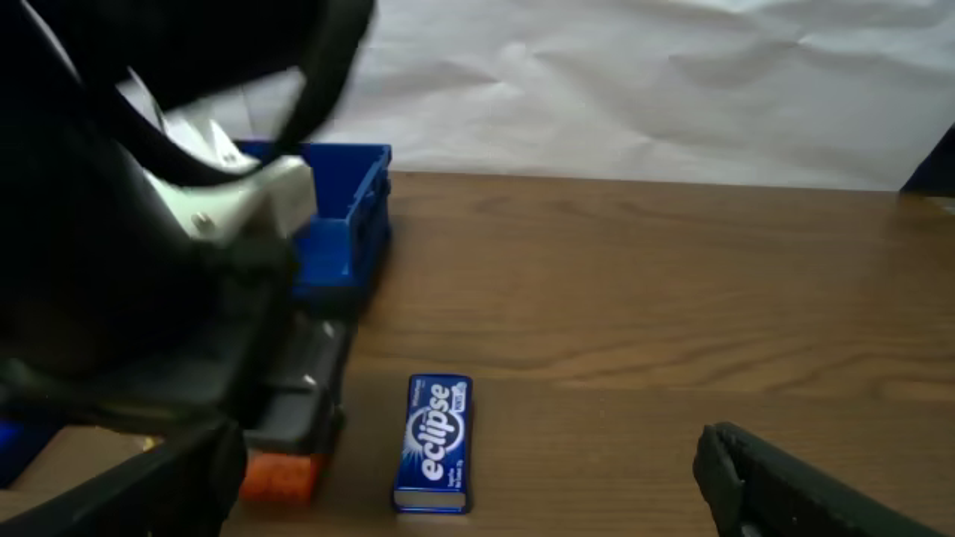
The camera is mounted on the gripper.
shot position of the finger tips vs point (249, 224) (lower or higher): lower
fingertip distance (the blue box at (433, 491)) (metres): 0.16
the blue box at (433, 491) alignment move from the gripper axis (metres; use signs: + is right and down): [-0.02, 0.13]
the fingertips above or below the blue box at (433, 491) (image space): above
